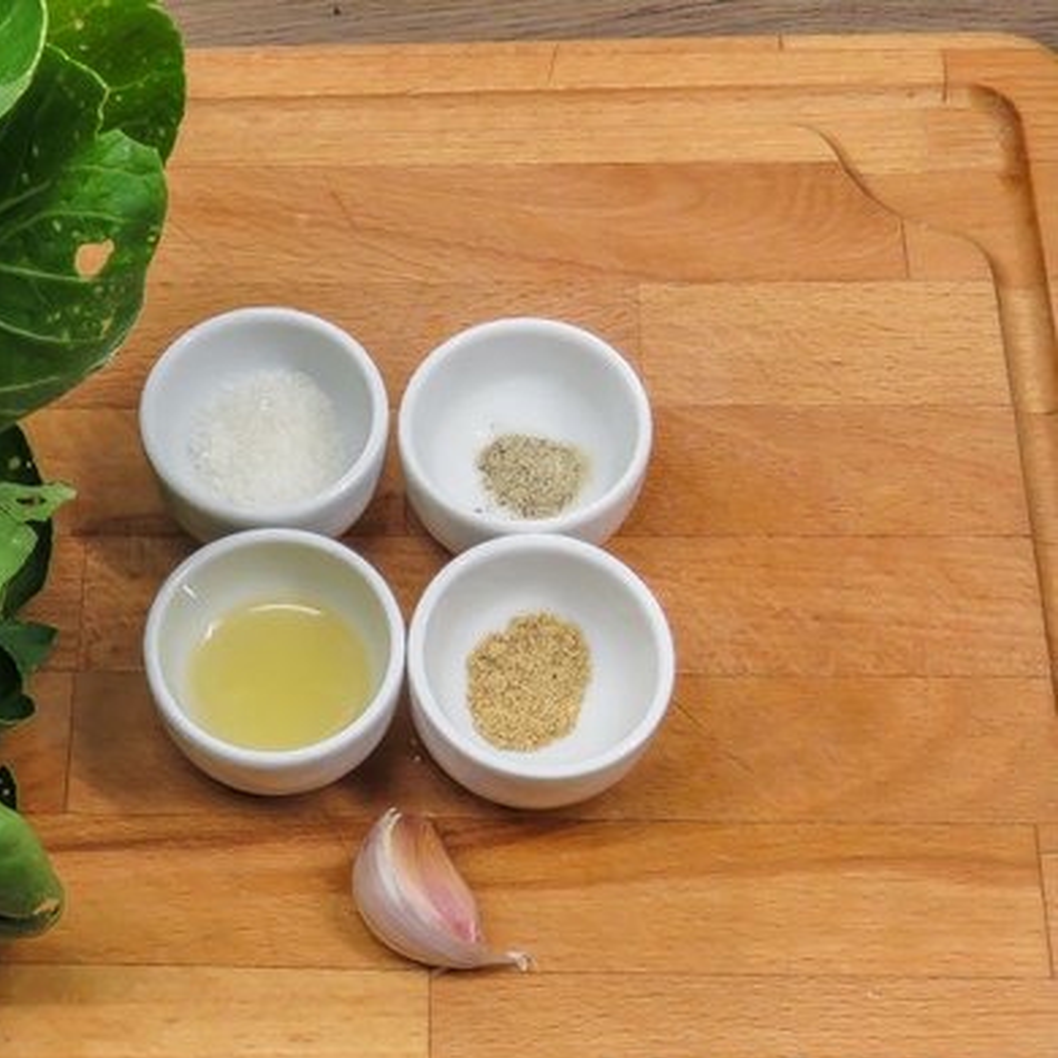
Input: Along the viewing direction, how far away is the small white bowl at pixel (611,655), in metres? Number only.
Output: 0.752
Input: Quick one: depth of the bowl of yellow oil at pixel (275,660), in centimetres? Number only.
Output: 75.4
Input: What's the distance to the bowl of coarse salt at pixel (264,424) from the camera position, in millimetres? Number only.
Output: 773
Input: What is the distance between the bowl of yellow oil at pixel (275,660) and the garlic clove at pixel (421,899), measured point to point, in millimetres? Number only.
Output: 71
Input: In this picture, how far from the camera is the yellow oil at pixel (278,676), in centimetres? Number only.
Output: 75.2
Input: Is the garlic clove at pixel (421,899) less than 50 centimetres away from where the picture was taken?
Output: no
